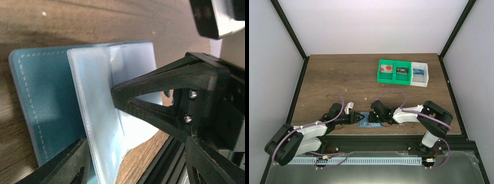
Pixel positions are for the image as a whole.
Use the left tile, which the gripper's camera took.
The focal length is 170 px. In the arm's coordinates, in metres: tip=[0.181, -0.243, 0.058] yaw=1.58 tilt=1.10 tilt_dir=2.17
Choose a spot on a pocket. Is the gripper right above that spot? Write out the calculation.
Pocket: at (96, 111)
Going straight down, the gripper lands at: (101, 142)
Offset right in the image: about -0.002 m
Offset up in the image: about 0.020 m
Image right, in the arm's axes = (cos(yaw), sin(yaw)) = (cos(1.58), sin(1.58)) = (-0.009, 1.000)
Image up, in the arm's axes = (-sin(yaw), cos(yaw)) = (-1.000, -0.009)
Move = offset right * image right + offset up * image up = -0.002 * (-0.009, 1.000) + 0.020 * (-1.000, -0.009) = (-0.020, -0.002) m
New position = tip + move = (0.181, -0.243) + (-0.020, -0.002) = (0.161, -0.245) m
Distance to move = sqrt((-0.020)^2 + (-0.002)^2) = 0.02010 m
Lined up (within 0.02 m)? 0.02010 >= 0.02, so no
